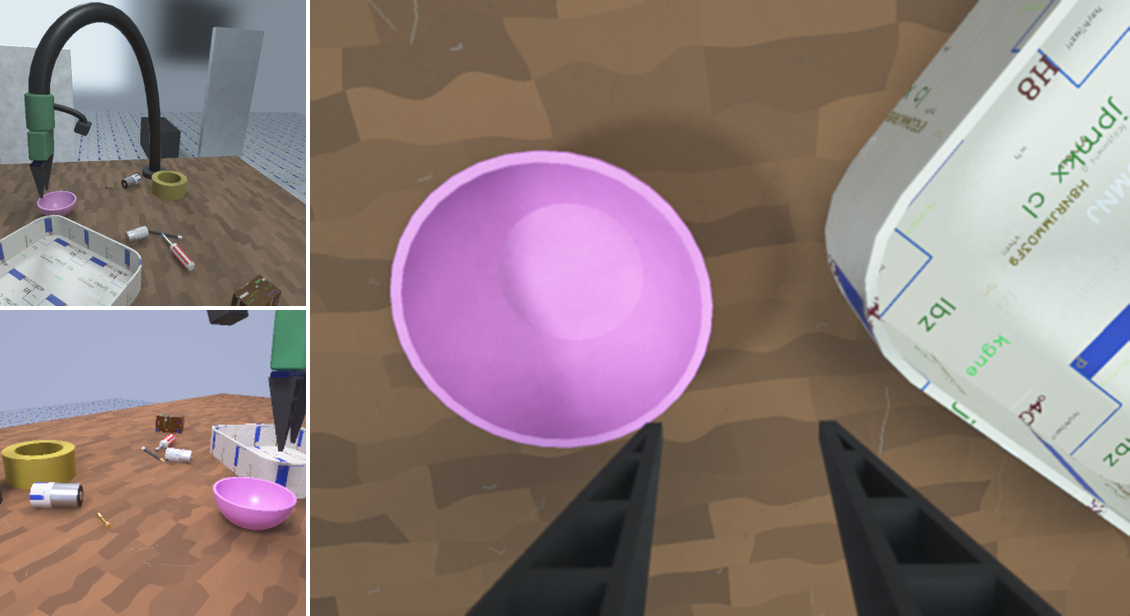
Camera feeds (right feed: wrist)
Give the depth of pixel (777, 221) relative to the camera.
That's 24.4 cm.
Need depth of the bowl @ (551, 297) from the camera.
Depth: 24.5 cm.
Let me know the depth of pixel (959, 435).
About 28.1 cm.
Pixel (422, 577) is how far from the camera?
Looks like 29.0 cm.
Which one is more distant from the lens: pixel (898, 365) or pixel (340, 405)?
pixel (340, 405)
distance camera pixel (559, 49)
The depth is 21.9 cm.
